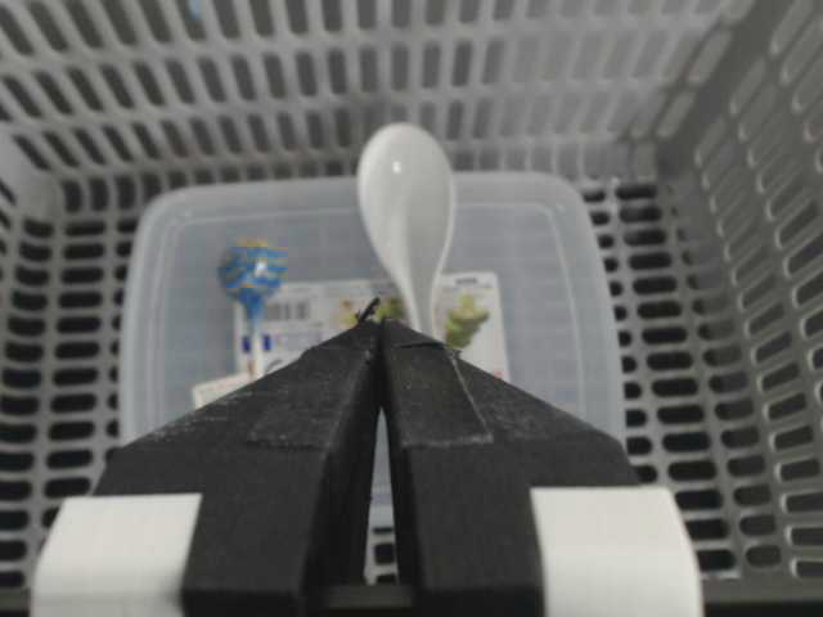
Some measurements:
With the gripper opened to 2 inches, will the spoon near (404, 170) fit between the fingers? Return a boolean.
True
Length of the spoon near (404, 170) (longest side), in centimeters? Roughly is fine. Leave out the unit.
8
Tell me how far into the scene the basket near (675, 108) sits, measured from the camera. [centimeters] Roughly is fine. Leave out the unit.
45
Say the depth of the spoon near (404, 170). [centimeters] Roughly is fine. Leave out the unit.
36
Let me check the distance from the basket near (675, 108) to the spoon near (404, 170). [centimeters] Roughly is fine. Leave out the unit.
18
